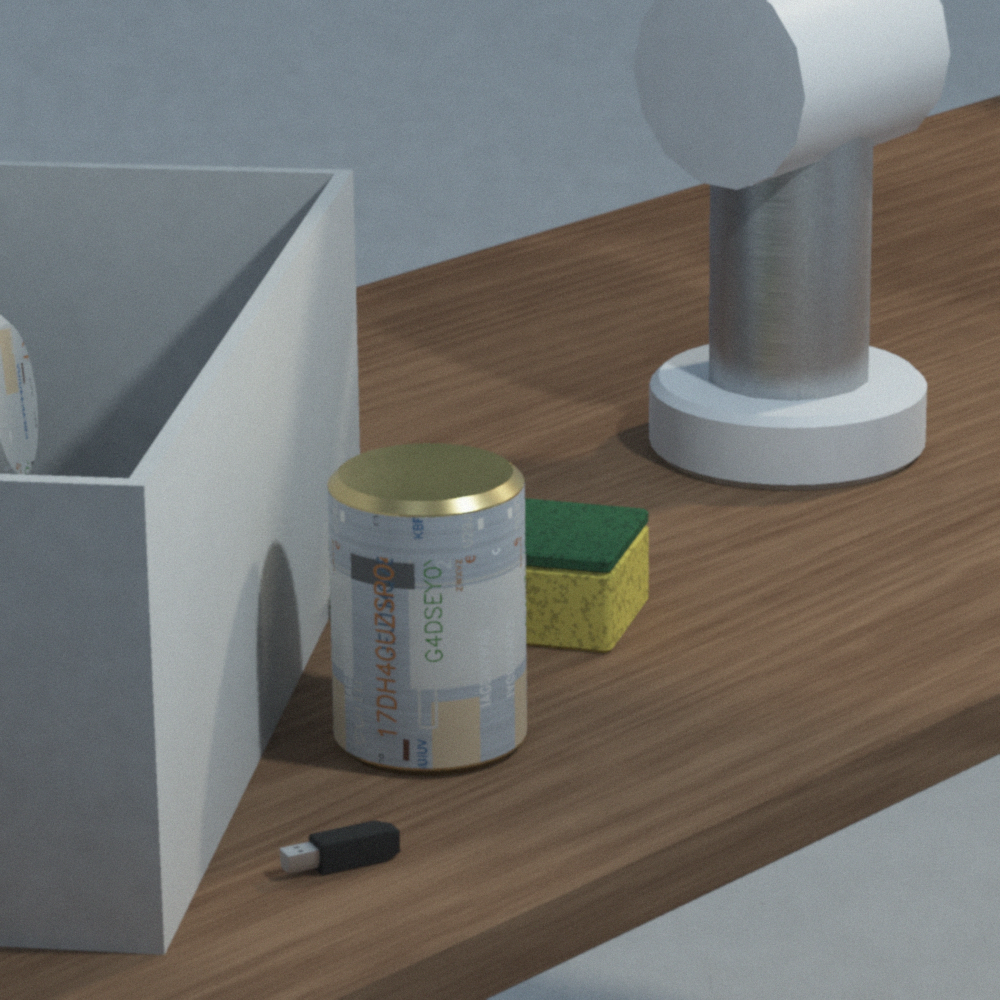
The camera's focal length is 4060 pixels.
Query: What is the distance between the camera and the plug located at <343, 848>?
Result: About 1.44 m.
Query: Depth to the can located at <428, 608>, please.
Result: About 1.50 m.
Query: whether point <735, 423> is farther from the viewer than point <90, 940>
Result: Yes.
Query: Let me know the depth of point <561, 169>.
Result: About 5.15 m.
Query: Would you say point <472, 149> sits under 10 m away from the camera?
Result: Yes.
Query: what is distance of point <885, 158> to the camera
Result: About 2.37 m.
